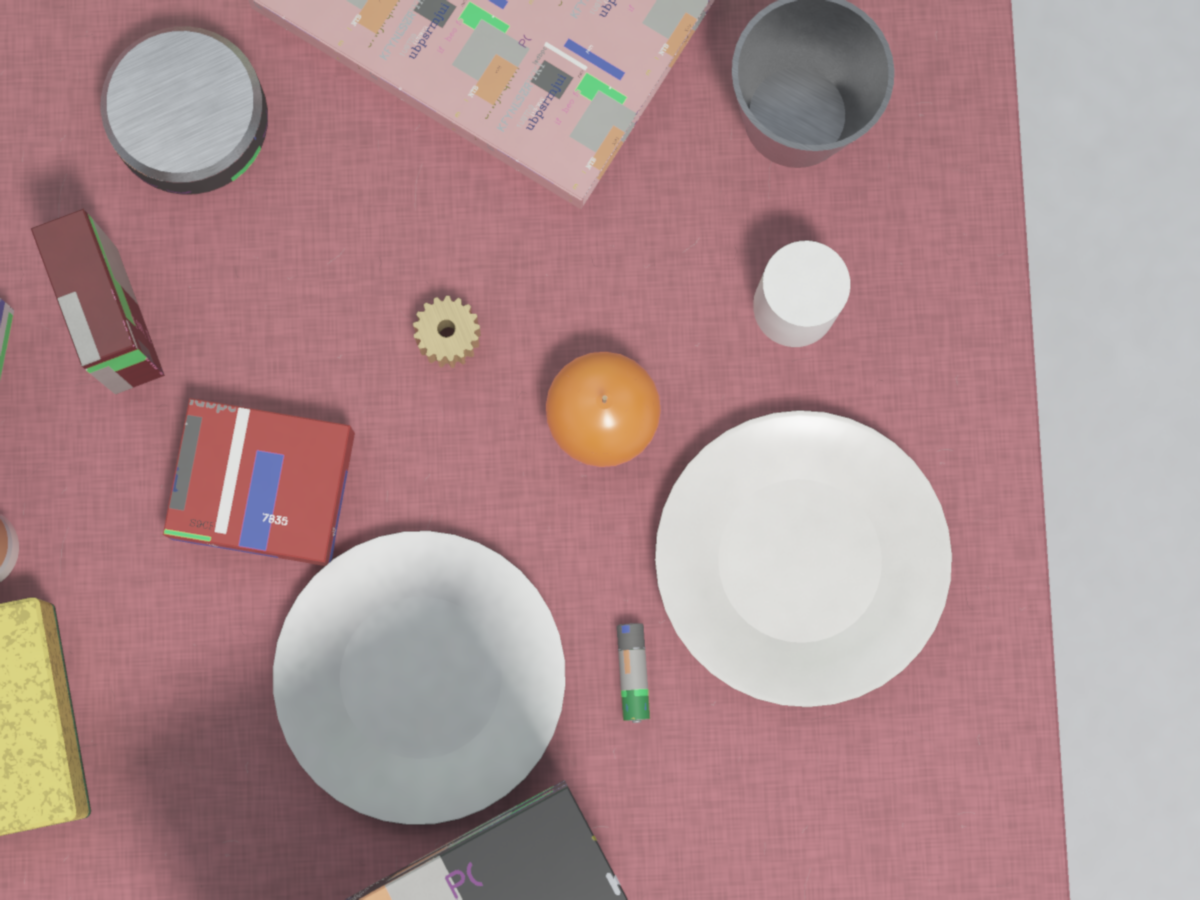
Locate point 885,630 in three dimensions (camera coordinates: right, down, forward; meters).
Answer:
(0.149, 0.094, 1.168)

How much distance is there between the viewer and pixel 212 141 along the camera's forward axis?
3.848ft

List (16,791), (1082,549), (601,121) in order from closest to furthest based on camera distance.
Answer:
(16,791), (601,121), (1082,549)

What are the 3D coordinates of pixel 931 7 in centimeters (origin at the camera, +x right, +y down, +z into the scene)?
(18.2, -24.3, 122.7)

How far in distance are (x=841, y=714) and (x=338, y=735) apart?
0.263 m

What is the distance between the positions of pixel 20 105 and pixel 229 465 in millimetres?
236

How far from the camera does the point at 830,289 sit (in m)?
1.146

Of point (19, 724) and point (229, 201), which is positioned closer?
point (19, 724)

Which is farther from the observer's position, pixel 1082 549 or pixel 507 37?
pixel 1082 549

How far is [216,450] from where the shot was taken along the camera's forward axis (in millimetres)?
1156

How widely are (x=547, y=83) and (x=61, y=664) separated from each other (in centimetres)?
39.9

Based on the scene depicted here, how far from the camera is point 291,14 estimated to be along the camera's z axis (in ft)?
3.931

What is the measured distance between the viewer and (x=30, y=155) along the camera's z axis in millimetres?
1206

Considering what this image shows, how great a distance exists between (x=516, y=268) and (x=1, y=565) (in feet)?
1.021

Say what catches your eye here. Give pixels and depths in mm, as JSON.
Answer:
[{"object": "box", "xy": [97, 302], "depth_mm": 1106}]

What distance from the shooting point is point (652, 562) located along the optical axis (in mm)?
1182

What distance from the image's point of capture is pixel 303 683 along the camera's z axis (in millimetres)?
1157

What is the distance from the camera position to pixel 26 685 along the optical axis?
1.127 metres
